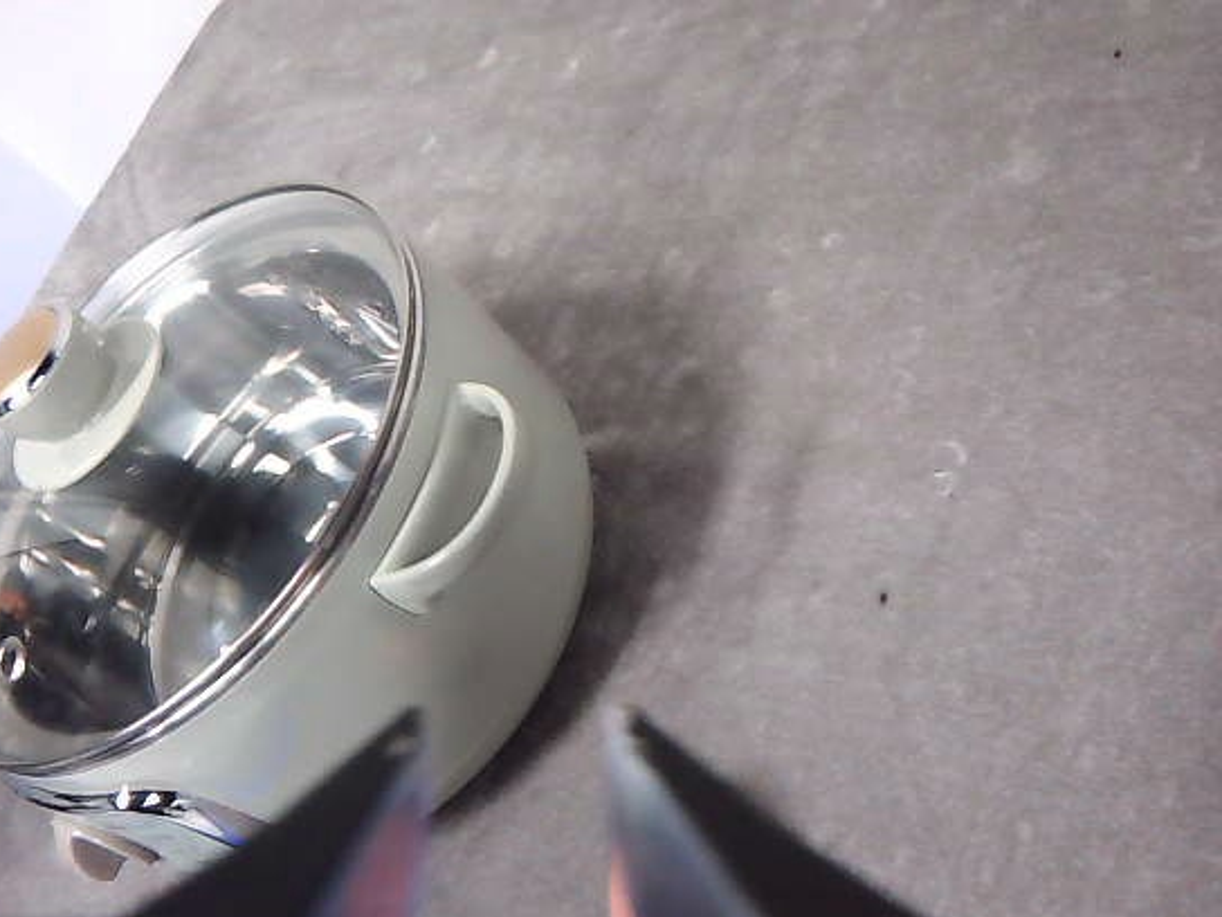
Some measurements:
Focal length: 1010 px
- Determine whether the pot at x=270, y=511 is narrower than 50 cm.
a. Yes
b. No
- a
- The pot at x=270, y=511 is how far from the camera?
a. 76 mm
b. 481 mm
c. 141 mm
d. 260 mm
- b
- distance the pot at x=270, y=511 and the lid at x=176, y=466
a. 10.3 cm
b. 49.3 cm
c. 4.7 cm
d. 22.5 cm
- c
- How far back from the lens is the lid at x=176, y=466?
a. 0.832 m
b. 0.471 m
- b
